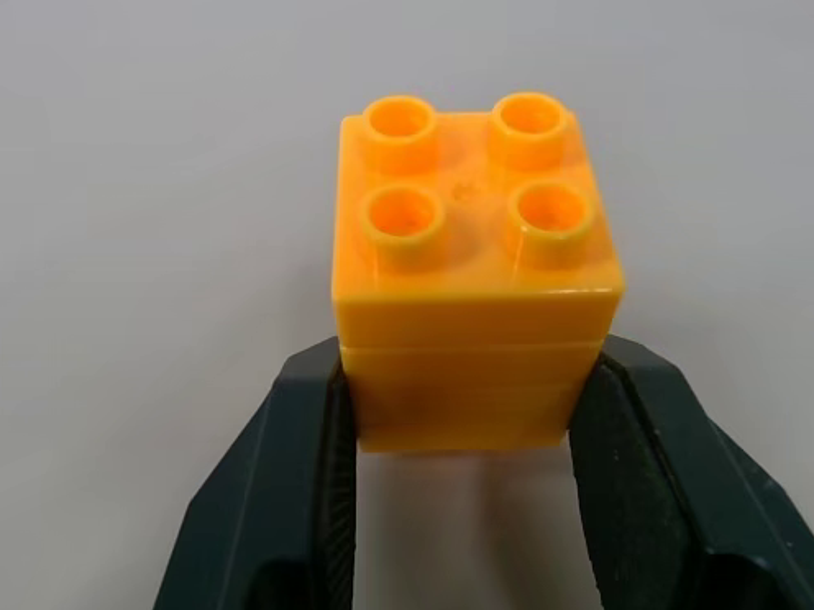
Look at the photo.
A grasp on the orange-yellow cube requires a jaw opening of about three centimetres.
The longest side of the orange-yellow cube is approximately five centimetres.
